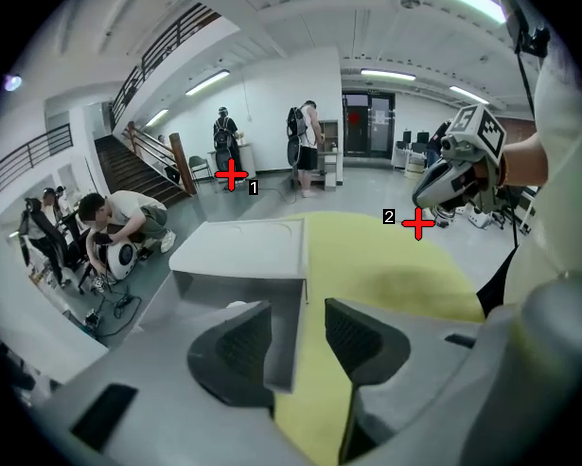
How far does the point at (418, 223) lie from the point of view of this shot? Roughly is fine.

6 feet

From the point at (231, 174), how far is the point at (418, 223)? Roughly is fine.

11 feet

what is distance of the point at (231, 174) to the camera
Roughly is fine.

9 feet

